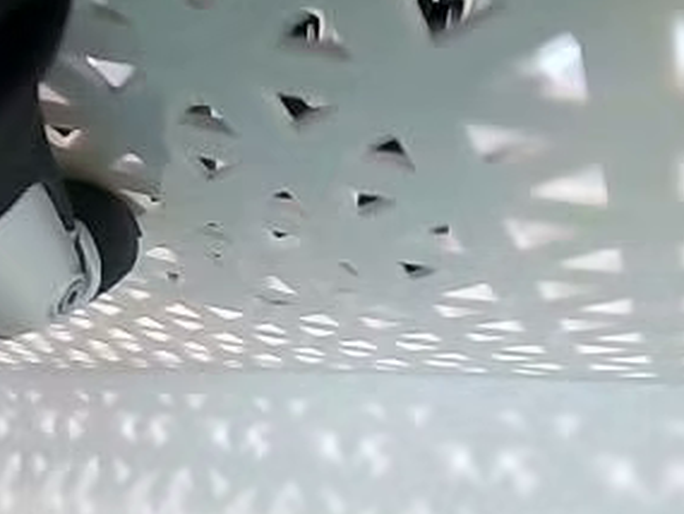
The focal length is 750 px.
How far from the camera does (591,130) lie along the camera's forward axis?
0.295 ft

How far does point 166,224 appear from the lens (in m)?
0.123

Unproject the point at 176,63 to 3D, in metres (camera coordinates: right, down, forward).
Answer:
(-0.020, -0.023, 0.089)

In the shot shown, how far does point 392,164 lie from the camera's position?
3.95 inches

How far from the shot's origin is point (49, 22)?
69 mm

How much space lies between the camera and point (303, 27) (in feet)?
0.268

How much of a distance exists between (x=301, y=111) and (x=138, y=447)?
0.541ft

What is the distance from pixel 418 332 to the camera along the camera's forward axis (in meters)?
0.161

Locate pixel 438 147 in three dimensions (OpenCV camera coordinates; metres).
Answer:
(0.011, -0.014, 0.095)

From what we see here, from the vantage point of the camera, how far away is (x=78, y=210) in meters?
0.108

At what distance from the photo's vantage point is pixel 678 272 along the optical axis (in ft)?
0.394

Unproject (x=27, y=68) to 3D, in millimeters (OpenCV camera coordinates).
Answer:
(-30, -18, 68)

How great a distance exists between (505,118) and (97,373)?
179 millimetres

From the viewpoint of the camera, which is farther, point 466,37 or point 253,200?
point 253,200

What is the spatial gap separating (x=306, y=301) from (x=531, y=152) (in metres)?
0.066

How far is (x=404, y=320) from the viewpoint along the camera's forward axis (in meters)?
0.155

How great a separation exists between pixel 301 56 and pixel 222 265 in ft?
0.202

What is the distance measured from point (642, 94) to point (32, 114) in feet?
0.210
